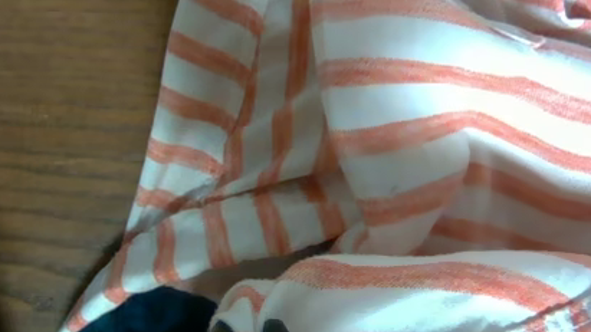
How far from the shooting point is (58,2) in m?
0.196

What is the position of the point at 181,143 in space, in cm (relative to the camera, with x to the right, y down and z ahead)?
(-4.8, -1.0, 19.2)

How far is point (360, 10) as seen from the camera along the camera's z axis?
0.167 meters

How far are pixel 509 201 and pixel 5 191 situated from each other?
216 millimetres

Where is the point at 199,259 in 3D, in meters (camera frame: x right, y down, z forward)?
(-0.038, 0.037, 0.179)

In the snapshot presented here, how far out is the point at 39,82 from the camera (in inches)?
7.74

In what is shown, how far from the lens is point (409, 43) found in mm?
170

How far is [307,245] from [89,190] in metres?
0.101

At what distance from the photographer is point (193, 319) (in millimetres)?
194

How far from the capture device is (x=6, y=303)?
19.9cm

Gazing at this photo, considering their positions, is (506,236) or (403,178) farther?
(506,236)

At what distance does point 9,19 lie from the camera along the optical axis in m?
0.193

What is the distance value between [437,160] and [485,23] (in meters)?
0.055

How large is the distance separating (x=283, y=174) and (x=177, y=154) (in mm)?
45

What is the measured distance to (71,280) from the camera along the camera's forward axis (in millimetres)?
203

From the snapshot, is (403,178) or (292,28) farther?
(292,28)

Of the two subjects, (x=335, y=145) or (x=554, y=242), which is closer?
(x=335, y=145)

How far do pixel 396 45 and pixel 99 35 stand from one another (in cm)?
12.6

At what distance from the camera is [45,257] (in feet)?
0.659

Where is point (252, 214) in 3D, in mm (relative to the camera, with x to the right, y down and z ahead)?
(-18, 20, 185)

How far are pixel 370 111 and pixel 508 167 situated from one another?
0.066 meters
